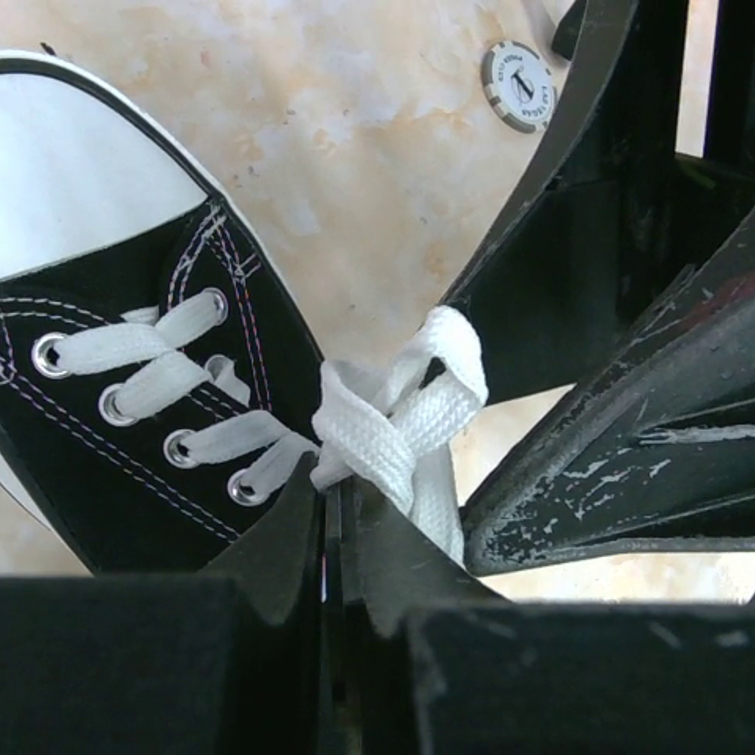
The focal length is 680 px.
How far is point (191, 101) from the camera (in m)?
0.213
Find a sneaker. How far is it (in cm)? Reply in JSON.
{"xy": [115, 353], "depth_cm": 14.4}
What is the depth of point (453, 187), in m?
0.260
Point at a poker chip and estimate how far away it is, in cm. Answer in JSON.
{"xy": [518, 79], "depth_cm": 28.4}
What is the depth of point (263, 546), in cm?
9.2
